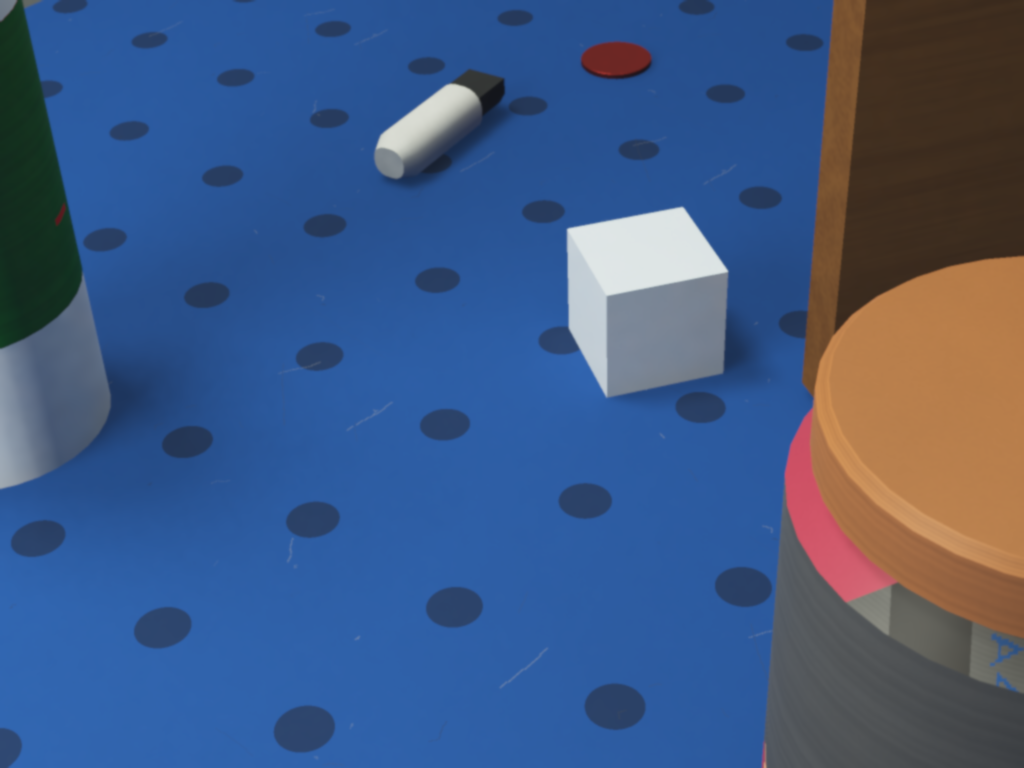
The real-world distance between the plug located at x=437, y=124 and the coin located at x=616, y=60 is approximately 8.4 centimetres.
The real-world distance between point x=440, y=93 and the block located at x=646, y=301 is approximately 14.8 centimetres.
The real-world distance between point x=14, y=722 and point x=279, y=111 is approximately 26.4 centimetres.
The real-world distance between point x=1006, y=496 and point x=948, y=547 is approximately 1.3 centimetres.
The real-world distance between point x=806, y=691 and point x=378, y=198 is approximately 28.5 centimetres.
